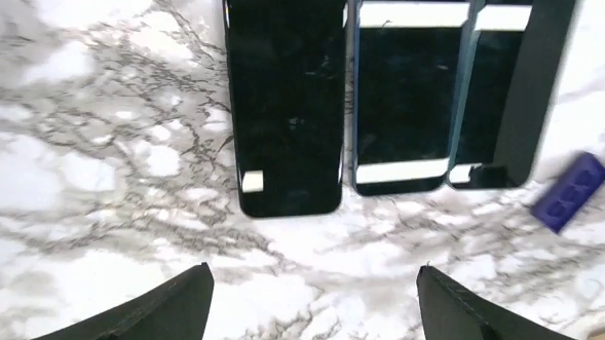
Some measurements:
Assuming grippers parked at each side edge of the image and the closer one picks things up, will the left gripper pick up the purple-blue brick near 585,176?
no

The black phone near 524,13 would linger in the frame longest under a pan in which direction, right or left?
right

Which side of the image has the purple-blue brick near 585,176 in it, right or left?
right

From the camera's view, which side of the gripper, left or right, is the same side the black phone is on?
right

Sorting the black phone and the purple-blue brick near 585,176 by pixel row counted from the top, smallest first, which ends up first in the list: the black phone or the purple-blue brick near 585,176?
the black phone

